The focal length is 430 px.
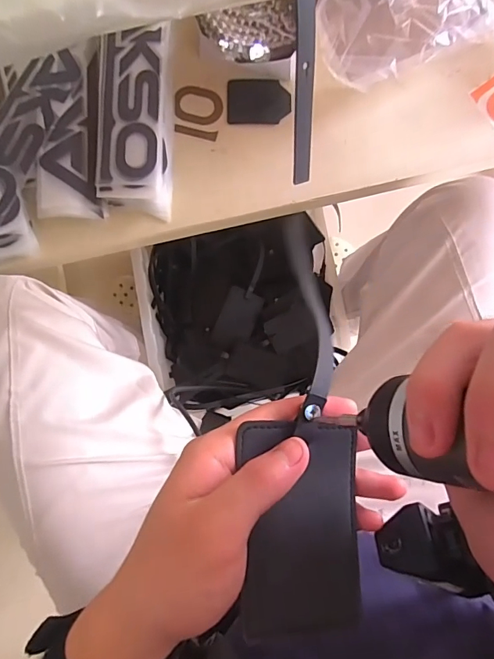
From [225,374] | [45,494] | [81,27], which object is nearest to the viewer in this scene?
[81,27]

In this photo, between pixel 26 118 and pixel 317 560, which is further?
pixel 26 118

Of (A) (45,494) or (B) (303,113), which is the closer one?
(B) (303,113)

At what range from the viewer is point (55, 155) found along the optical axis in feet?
1.747

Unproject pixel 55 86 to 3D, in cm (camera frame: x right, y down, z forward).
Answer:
(-24.2, -30.8, 54.3)

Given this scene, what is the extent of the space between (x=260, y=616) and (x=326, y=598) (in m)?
0.033

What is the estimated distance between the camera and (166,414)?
439mm

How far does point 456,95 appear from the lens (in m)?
0.570

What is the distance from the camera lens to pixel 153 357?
2.288 ft

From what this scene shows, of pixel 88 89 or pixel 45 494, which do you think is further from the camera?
pixel 88 89

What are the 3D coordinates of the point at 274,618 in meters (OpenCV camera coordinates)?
(0.013, 0.134, 0.199)

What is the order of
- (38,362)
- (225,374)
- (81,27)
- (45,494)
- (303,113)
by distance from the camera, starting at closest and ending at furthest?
(81,27)
(303,113)
(45,494)
(38,362)
(225,374)

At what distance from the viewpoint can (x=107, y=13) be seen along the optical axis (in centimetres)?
18.6

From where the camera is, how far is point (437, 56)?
1.837 ft

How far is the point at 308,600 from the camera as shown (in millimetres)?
203

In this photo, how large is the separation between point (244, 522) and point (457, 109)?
0.605 m

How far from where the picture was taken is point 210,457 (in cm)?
20.9

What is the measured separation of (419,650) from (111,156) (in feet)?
1.816

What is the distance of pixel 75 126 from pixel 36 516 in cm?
45.0

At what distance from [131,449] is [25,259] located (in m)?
0.309

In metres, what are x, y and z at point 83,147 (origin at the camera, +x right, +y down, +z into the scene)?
(-0.204, -0.228, 0.538)

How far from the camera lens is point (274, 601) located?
202 mm

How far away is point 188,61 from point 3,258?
1.148ft
